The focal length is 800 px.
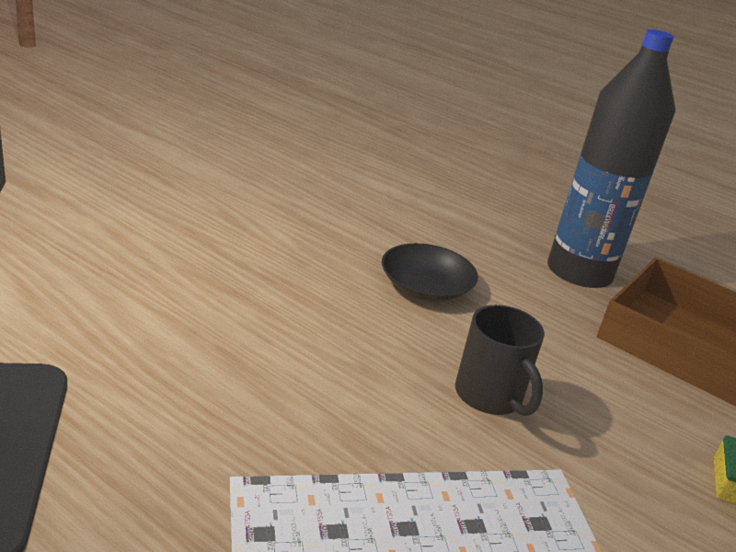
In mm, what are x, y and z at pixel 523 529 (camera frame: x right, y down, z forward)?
(128, 209, 658)

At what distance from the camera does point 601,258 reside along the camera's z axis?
3.243 feet

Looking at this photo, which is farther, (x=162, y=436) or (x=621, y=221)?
(x=621, y=221)

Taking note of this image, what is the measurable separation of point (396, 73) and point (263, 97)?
350 millimetres

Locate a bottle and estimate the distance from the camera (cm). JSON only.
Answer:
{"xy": [615, 167], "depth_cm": 92.6}

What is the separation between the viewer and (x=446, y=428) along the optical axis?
749 millimetres

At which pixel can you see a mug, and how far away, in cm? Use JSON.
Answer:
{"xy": [500, 365], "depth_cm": 74.4}

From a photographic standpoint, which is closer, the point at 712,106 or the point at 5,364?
the point at 5,364

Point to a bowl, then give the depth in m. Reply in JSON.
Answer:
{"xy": [429, 271], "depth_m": 0.978}

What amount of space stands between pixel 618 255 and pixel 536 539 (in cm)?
45.7

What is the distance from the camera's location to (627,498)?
2.317 feet

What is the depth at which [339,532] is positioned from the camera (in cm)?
62.8

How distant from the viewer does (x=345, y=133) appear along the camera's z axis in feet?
4.345

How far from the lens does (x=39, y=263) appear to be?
87.8 centimetres

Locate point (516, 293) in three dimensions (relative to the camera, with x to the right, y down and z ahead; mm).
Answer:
(181, 22, 972)

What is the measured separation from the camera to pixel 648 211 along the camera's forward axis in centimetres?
124.0

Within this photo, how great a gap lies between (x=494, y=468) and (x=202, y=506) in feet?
0.845

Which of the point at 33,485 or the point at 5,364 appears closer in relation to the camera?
the point at 33,485

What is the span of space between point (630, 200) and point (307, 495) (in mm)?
539

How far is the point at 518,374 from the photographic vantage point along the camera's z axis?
75.2cm
